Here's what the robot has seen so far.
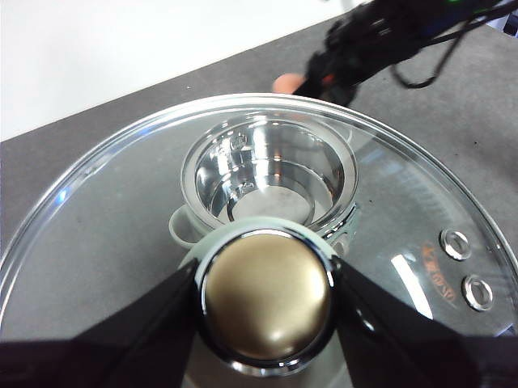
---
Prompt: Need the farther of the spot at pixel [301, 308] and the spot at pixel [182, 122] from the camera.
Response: spot at pixel [182, 122]

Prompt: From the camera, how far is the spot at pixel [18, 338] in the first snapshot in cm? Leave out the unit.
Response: 49.1

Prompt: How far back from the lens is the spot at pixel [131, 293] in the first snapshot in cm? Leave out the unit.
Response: 52.3

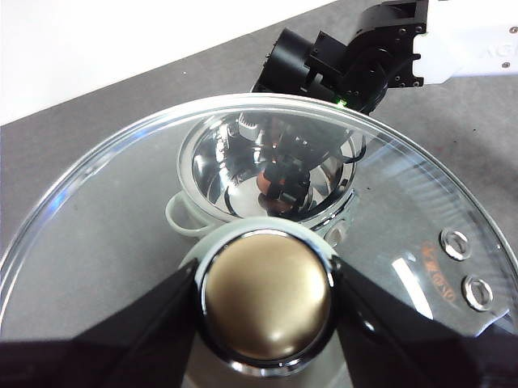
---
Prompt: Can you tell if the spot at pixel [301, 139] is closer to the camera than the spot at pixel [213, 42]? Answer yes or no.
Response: Yes.

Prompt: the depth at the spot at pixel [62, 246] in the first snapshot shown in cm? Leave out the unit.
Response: 57.5

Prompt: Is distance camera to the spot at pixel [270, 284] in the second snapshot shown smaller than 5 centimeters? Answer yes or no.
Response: No.

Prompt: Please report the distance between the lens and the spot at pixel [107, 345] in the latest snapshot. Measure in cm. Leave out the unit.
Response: 7.1

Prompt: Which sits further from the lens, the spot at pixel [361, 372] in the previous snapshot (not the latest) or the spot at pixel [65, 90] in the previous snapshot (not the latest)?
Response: spot at pixel [65, 90] in the previous snapshot (not the latest)

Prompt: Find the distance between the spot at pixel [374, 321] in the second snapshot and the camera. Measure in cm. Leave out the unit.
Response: 8.7

